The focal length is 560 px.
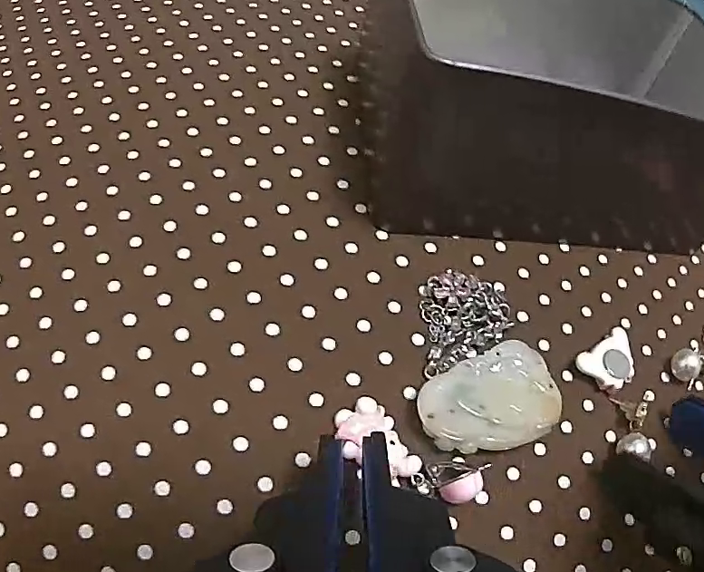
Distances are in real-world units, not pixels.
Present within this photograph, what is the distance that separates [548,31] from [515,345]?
0.481 feet

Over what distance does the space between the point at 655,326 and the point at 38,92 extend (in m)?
0.26

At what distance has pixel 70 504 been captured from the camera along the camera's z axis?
0.405 feet

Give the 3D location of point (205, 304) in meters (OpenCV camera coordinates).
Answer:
(-0.043, 0.005, 0.160)

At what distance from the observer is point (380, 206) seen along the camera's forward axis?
178mm

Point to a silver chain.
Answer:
(467, 311)

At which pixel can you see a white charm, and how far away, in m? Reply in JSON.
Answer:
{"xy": [610, 365], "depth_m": 0.164}

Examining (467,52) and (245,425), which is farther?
(467,52)

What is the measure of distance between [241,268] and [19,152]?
10.2 cm

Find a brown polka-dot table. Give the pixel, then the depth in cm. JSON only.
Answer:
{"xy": [101, 247], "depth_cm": 16.4}

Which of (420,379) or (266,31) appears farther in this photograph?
(266,31)

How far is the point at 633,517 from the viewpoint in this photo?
144 millimetres

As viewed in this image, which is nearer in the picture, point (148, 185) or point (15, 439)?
point (15, 439)

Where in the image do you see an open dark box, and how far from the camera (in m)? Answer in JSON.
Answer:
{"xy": [535, 166], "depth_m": 0.159}

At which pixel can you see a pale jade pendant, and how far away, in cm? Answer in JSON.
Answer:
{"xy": [490, 411], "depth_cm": 14.7}

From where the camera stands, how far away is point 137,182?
0.589 feet

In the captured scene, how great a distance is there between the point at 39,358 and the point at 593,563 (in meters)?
0.17

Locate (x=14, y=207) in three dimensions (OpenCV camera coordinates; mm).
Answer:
(-117, -28, 168)

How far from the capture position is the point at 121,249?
0.542 ft

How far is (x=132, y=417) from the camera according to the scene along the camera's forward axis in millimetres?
139

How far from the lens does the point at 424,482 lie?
0.468 feet

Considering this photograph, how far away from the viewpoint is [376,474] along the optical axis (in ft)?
0.34
